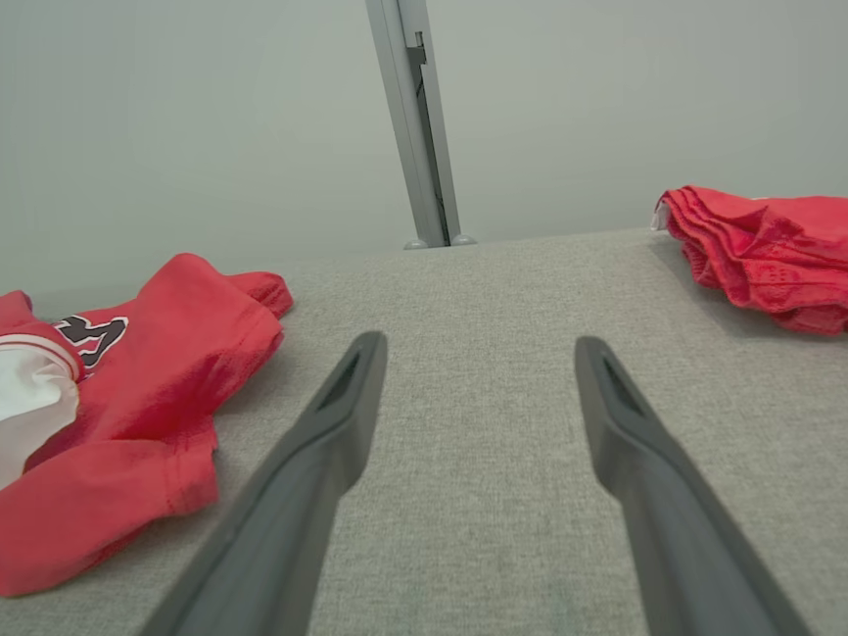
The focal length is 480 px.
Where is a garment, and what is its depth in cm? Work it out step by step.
Location: (117, 405)
Opposite edges: (28, 592), (218, 272)
Apparent size = √((218 - 28)² + (592 - 272)²) = 372 px
True size ≈ 15.8 cm
Depth = focal length · true size / apparent size = 480 · 15.8 / 372 = 20.4 cm
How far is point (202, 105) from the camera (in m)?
0.591
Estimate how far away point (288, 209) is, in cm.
66.4
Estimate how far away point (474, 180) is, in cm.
63.0
